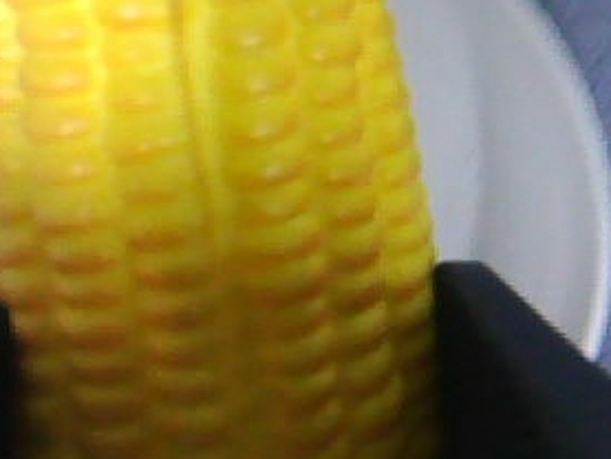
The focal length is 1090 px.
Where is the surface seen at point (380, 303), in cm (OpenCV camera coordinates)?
(0.7, 0.6, 10.1)

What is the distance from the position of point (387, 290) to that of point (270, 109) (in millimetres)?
21

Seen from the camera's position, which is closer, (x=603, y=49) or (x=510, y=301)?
(x=510, y=301)

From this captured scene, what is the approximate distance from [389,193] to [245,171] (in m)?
0.015

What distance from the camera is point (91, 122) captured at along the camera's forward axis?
0.296 feet

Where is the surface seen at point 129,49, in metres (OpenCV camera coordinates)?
(-0.015, -0.015, 0.089)

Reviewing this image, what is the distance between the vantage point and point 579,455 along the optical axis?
0.082 metres

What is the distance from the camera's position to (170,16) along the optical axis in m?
0.088

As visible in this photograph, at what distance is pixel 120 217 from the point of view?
0.092 metres

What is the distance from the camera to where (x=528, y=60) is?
10.51 inches

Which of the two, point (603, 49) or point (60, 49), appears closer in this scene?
point (60, 49)

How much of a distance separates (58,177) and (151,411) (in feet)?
0.069

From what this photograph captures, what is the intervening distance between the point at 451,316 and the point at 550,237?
0.169 metres

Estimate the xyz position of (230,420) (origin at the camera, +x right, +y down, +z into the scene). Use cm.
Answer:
(-0.6, 1.6, 9.5)

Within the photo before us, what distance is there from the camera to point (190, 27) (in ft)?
0.291

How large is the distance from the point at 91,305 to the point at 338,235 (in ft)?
0.072

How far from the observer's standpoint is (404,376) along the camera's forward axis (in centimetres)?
9.6

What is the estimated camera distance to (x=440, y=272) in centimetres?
10.9

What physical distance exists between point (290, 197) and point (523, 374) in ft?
0.075

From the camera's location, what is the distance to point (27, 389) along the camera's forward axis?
0.094 metres
